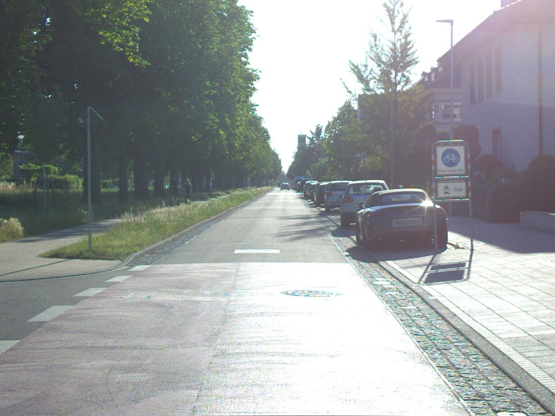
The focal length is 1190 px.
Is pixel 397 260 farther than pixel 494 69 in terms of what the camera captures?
No

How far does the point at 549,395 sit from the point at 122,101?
158 feet

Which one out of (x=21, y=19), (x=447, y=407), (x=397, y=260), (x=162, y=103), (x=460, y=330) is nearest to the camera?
(x=447, y=407)

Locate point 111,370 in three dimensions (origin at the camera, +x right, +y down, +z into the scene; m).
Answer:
(-1.35, 1.32, 9.73)

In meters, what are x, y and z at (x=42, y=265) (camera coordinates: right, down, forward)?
(-4.37, 1.06, 22.16)

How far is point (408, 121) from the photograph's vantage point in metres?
71.2

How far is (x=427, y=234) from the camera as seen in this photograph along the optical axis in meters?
25.7

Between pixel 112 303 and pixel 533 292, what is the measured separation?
17.7 feet

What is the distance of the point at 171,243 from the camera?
29.5m

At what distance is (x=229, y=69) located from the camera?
52.0 m

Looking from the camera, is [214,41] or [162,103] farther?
[162,103]

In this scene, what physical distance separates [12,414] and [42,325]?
4680 millimetres

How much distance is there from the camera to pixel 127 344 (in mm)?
11250

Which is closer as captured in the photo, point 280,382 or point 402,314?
point 280,382

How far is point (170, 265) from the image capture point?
22.8m

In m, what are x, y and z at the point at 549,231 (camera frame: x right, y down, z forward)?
(6.73, 0.57, 29.27)

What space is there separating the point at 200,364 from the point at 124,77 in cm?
4212

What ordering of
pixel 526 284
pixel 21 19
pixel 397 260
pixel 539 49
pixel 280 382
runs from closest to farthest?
pixel 280 382 < pixel 526 284 < pixel 397 260 < pixel 21 19 < pixel 539 49

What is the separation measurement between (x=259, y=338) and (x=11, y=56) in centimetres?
2401

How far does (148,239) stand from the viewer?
30206 mm

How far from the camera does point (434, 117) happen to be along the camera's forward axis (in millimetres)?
72586

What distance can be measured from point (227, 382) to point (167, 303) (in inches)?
226

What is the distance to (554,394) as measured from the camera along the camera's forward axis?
340 inches
